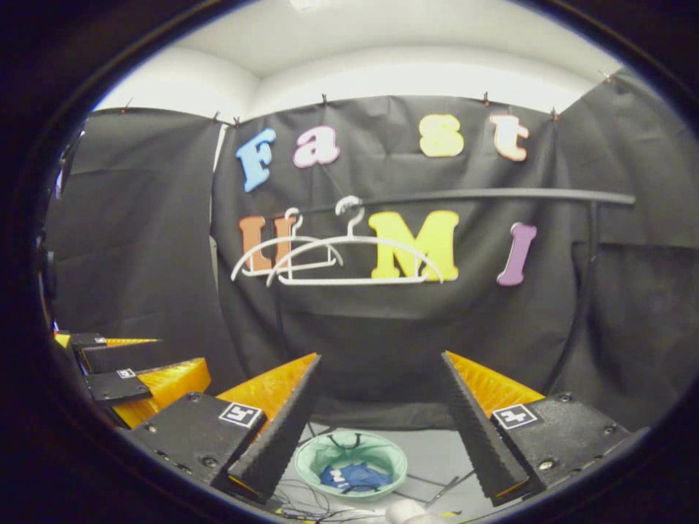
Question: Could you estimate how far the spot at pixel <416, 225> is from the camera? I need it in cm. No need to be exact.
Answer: Approximately 89 cm.

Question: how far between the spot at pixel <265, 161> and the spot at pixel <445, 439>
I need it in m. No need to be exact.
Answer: Around 1.81 m.

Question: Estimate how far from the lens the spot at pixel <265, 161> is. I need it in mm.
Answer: I'd estimate 1012 mm.

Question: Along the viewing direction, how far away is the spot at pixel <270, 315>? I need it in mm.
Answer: Roughly 1088 mm.

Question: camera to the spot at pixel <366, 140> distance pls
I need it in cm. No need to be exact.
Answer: It's roughly 92 cm from the lens.

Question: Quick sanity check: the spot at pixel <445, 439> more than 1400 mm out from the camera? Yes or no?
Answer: no

